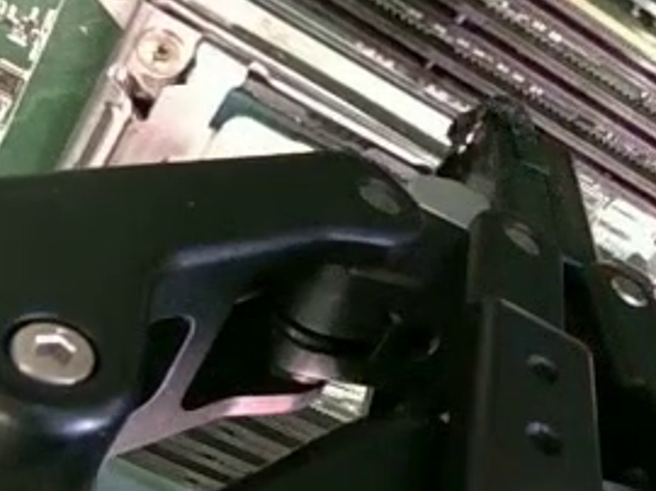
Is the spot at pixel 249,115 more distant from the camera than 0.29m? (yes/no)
No

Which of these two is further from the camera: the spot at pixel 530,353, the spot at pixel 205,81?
The spot at pixel 205,81

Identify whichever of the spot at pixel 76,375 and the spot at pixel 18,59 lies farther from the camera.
The spot at pixel 18,59

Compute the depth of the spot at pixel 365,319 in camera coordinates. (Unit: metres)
About 0.113m

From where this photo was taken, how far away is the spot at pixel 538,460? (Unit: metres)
About 0.080m

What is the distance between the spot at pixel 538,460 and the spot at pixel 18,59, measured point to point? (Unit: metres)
About 0.142m

